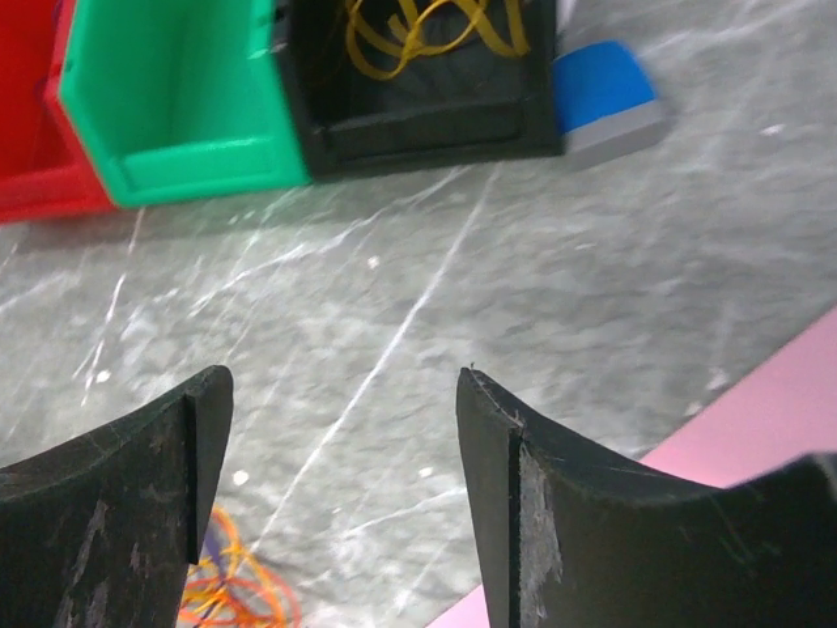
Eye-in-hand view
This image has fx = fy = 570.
Question: How far is the pink clipboard at (821, 402) laterally from where the fingertips are (cm)?
Answer: Right by 18.5cm.

Question: How far forward is the pink clipboard at (821, 402), measured from the fingertips along where the gripper points (cm)?
Answer: 3.4cm.

